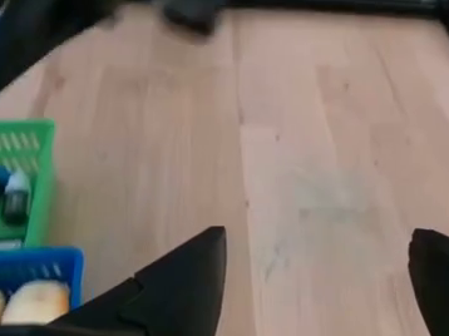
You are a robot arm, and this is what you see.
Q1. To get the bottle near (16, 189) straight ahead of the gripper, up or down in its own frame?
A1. down

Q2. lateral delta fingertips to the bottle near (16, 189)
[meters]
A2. left: 0.215 m

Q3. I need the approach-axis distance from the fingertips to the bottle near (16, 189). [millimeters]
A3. 194 mm

